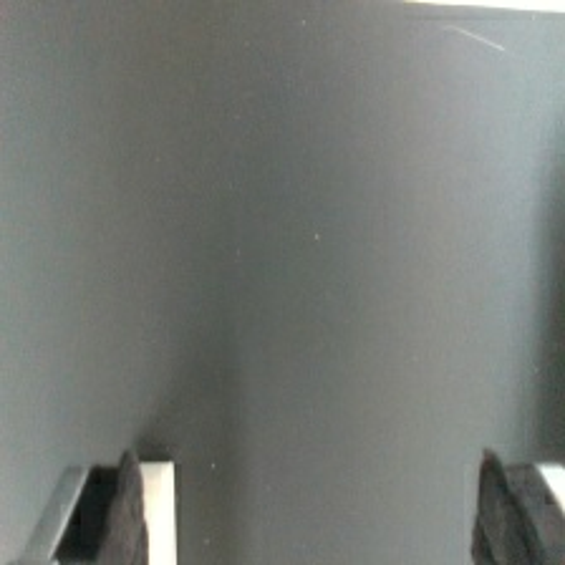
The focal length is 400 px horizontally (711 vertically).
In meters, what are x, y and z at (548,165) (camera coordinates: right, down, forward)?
(0.108, -0.026, 0.165)

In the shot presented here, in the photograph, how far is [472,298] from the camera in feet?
0.56

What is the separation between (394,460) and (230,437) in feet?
0.24

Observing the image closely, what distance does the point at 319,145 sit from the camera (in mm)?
159

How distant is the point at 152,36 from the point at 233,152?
1.51 inches

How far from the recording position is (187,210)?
0.524 ft

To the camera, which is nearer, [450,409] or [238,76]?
[238,76]

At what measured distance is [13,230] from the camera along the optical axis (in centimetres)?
15.7

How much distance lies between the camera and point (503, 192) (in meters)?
0.17

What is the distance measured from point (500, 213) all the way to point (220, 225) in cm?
11.6

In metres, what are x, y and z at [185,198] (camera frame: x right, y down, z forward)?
(-0.040, -0.018, 0.159)

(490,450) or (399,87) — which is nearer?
(399,87)

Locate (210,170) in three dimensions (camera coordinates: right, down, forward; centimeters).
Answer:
(-3.0, -2.4, 15.8)

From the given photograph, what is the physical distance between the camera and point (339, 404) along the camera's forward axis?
0.568ft

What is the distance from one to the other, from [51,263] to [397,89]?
143mm

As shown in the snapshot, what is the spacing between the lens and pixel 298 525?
0.18 m

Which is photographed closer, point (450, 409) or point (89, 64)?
point (89, 64)

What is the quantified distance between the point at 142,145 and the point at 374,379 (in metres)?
0.11

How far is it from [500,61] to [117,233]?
15.7 cm

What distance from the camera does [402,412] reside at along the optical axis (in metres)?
0.17

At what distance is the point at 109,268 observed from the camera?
16.1cm
